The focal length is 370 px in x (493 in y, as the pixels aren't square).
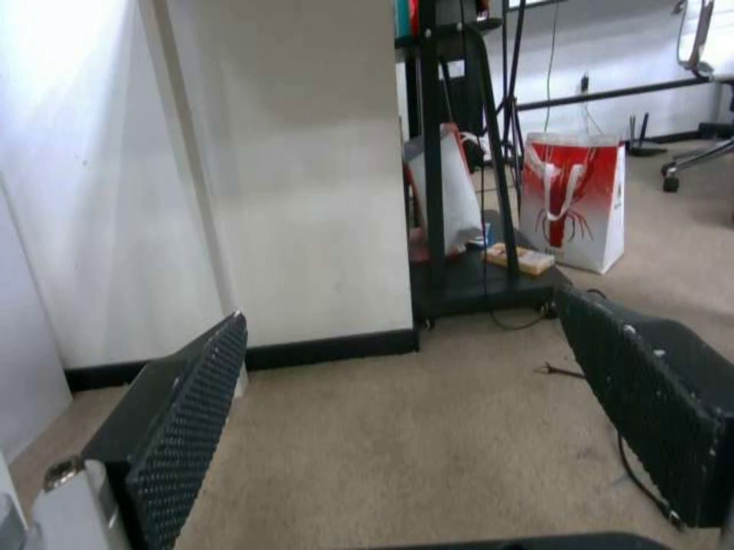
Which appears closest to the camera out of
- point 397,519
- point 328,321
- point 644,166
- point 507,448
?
point 397,519

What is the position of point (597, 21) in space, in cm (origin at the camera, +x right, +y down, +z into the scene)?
(160.3, -137.0, 258.0)

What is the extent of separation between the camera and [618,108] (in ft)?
8.92

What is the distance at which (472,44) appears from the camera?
2.900ft

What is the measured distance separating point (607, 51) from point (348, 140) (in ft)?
8.93

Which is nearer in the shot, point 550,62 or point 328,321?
point 328,321

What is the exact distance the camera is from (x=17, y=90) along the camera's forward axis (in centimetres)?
78.4

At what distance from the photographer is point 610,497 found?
55.7 centimetres

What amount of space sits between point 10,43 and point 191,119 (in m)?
0.38

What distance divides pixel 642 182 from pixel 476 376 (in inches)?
71.24

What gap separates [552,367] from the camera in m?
0.83

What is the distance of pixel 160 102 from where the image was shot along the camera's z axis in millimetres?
751

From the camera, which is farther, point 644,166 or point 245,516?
point 644,166

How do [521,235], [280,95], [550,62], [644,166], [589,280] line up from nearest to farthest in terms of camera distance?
[280,95]
[589,280]
[521,235]
[644,166]
[550,62]

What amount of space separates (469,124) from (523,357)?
82.31 inches

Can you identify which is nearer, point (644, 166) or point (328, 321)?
point (328, 321)

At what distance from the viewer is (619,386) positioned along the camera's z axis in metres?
0.09

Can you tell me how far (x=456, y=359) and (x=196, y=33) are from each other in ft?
2.55

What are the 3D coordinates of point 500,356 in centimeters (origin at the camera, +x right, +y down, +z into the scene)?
(31.2, 13.4, 88.2)

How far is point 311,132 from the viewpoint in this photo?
803mm

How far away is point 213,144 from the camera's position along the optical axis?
0.81m

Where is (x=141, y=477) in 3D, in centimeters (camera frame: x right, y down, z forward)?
(-4.4, 2.9, 7.1)

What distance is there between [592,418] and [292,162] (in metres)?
0.71
